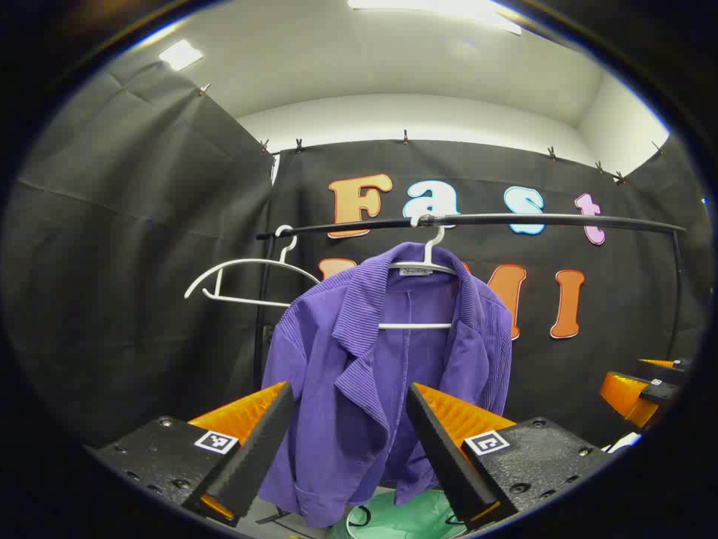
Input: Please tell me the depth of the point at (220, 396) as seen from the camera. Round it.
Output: 0.65 meters
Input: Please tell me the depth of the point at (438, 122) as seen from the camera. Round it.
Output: 1.07 meters
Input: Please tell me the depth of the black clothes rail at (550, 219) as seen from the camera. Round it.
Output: 0.25 meters
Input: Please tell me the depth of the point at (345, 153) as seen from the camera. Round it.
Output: 1.08 meters
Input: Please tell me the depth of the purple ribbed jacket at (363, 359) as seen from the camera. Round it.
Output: 0.25 meters
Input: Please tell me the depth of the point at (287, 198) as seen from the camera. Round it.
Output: 1.11 meters
